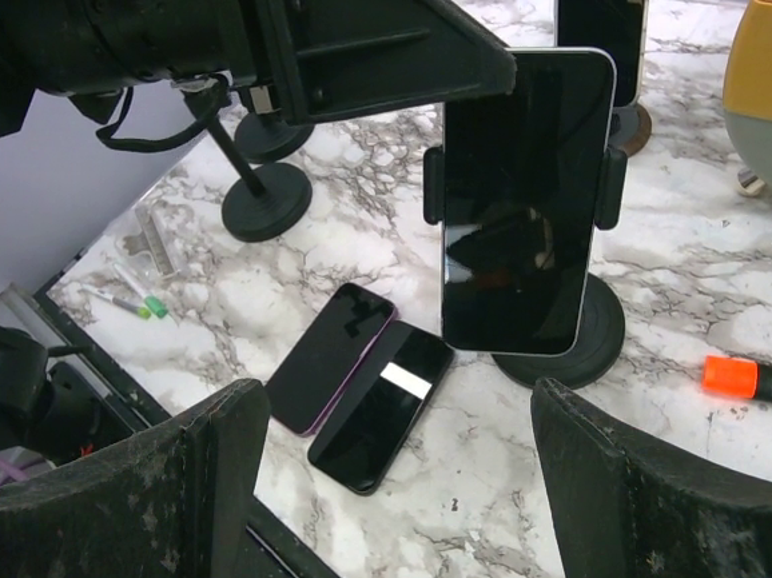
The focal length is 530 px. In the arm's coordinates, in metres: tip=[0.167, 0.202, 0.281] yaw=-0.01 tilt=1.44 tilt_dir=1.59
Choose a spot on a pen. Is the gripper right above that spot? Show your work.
Pen: pixel (747, 379)
Spot straight below the gripper: (512, 548)
Gap right in the picture ≈ 0.178 m
Gap up in the picture ≈ 0.098 m
Picture right, in the arm's axes = (cos(yaw), sin(yaw)) = (cos(-0.01), sin(-0.01)) = (1.000, -0.010)
Picture up, in the arm's axes = (-sin(yaw), cos(yaw)) = (0.010, 1.000)
Move = gap right * picture right + gap up * picture up = 0.178 * (1.000, -0.010) + 0.098 * (0.010, 1.000) = (0.179, 0.096) m
Target = tip + move = (0.167, 0.202) + (0.179, 0.096) = (0.346, 0.298) m
Distance to move = sqrt(0.179^2 + 0.096^2) = 0.203 m
Lined up (within 0.02 m)? 0.203 >= 0.02, so no
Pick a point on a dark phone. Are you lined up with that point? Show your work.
Dark phone: pixel (524, 150)
Spot straight below the gripper: (512, 548)
Gap right in the picture ≈ 0.049 m
Gap up in the picture ≈ 0.130 m
Picture right, in the arm's axes = (cos(yaw), sin(yaw)) = (cos(-0.01), sin(-0.01)) = (1.000, -0.010)
Picture up, in the arm's axes = (-sin(yaw), cos(yaw)) = (0.010, 1.000)
Move = gap right * picture right + gap up * picture up = 0.049 * (1.000, -0.010) + 0.130 * (0.010, 1.000) = (0.050, 0.130) m
Target = tip + move = (0.167, 0.202) + (0.050, 0.130) = (0.217, 0.332) m
Distance to move = sqrt(0.050^2 + 0.130^2) = 0.139 m
Lined up (within 0.02 m)? 0.139 >= 0.02, so no
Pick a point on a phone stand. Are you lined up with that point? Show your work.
Phone stand: pixel (595, 353)
Spot straight below the gripper: (512, 548)
Gap right in the picture ≈ 0.081 m
Gap up in the picture ≈ 0.133 m
Picture right, in the arm's axes = (cos(yaw), sin(yaw)) = (cos(-0.01), sin(-0.01)) = (1.000, -0.010)
Picture up, in the arm's axes = (-sin(yaw), cos(yaw)) = (0.010, 1.000)
Move = gap right * picture right + gap up * picture up = 0.081 * (1.000, -0.010) + 0.133 * (0.010, 1.000) = (0.082, 0.132) m
Target = tip + move = (0.167, 0.202) + (0.082, 0.132) = (0.249, 0.334) m
Distance to move = sqrt(0.082^2 + 0.132^2) = 0.155 m
Lined up (within 0.02 m)? 0.155 >= 0.02, so no
